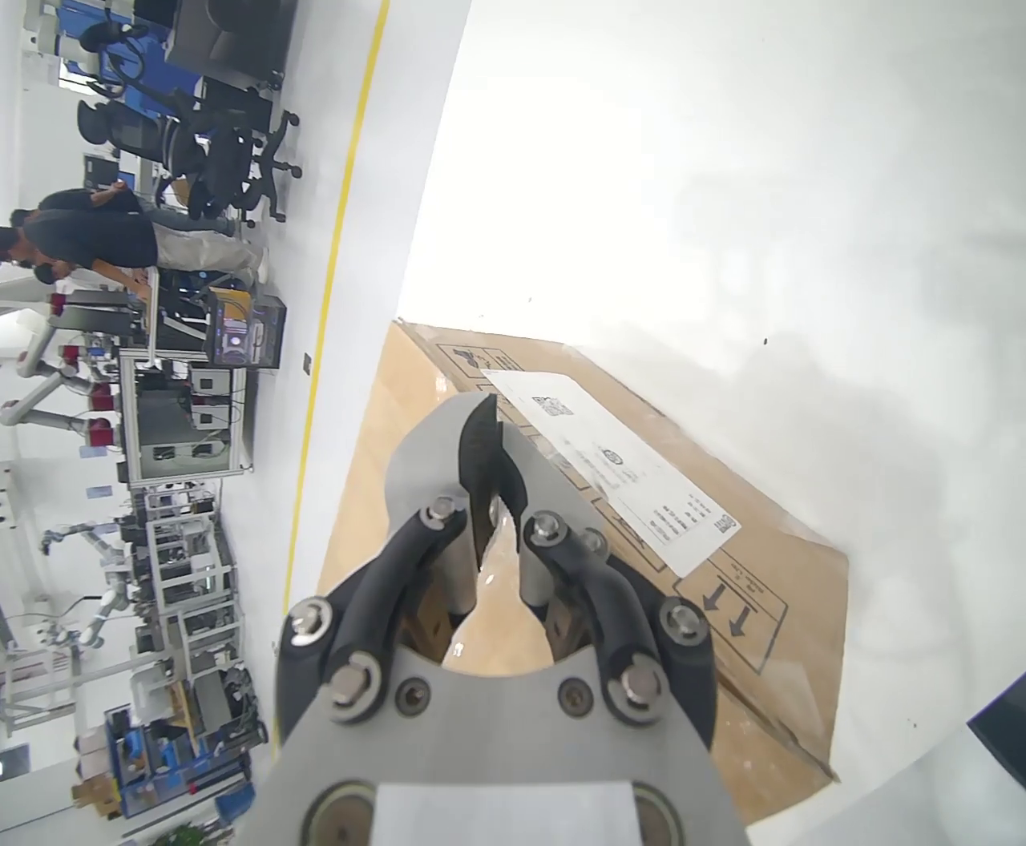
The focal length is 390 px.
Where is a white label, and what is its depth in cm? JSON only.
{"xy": [660, 503], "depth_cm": 16.8}
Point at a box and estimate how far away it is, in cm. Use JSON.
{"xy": [781, 650], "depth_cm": 12.1}
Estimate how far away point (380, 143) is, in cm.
159.2
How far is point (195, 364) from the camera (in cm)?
272.8
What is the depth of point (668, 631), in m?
0.070
